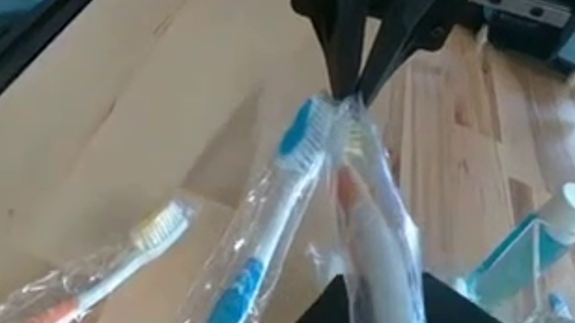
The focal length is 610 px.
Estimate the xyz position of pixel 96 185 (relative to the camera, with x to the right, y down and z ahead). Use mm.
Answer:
(-91, 12, 298)

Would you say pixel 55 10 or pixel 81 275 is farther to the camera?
pixel 55 10

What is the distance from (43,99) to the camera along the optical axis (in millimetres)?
327

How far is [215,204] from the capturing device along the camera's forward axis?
315 millimetres

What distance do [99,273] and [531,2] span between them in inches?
8.86

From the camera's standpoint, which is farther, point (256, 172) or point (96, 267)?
point (256, 172)

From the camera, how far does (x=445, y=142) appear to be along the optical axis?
1.433 feet

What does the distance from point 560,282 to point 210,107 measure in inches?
9.65

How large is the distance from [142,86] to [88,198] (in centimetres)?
9.4

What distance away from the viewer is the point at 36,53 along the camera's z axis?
0.35 metres

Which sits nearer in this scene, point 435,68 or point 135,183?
point 135,183

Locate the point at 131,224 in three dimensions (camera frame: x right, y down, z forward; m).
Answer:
(-0.072, 0.030, 0.289)

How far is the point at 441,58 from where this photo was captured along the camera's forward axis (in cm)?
53.0

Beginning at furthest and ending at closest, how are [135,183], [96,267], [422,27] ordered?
[135,183] → [96,267] → [422,27]

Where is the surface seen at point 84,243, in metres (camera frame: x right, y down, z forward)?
(-0.089, 0.037, 0.272)

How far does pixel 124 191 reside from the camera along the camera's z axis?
0.30 meters

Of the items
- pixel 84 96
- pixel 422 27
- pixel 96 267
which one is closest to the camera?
pixel 422 27

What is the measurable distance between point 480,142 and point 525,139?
5.4 cm

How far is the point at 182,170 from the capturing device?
32.5 cm

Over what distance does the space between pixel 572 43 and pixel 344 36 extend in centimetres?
46.7

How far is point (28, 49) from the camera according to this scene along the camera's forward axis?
350 mm

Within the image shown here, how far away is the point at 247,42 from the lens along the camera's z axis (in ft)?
1.43
